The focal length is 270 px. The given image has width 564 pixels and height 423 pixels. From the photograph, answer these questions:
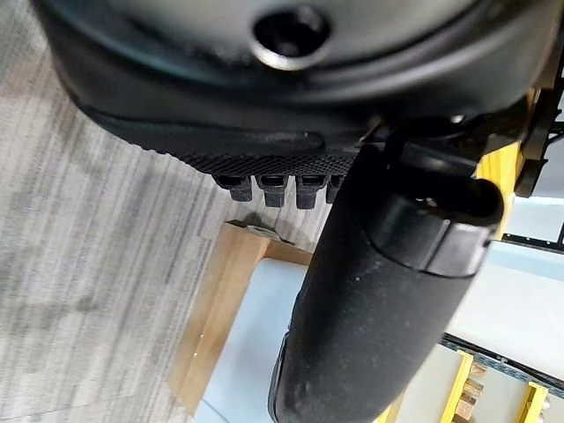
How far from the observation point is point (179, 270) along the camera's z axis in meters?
0.73

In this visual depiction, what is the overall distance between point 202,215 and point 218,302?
9.40 inches

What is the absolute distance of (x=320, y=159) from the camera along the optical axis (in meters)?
0.09

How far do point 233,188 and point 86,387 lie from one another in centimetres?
77.4

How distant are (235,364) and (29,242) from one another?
0.47 m

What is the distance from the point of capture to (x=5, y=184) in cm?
44.3

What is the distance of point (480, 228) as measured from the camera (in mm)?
57

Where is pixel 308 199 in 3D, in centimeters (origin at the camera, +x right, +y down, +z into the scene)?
(0.9, -1.7, 18.9)

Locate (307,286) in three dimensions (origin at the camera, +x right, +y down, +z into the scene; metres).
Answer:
(0.003, 0.019, 0.081)

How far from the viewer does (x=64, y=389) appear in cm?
59.2

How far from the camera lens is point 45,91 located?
449 millimetres

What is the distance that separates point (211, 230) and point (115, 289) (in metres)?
0.26

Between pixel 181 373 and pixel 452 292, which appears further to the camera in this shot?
pixel 181 373

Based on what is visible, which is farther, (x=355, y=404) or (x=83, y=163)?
(x=83, y=163)

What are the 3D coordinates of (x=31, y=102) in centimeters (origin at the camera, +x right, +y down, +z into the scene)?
(-44.3, -20.4, 44.0)

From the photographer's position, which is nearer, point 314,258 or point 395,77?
point 395,77

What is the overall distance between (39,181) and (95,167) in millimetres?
90

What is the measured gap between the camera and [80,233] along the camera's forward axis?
21.38 inches

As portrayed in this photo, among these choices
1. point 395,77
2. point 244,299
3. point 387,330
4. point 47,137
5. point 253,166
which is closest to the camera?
point 395,77

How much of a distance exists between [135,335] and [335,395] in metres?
0.77

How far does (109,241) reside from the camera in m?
0.58

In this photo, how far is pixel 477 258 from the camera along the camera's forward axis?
0.203 feet

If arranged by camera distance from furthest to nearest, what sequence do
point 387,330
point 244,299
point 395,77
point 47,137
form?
point 244,299 → point 47,137 → point 387,330 → point 395,77
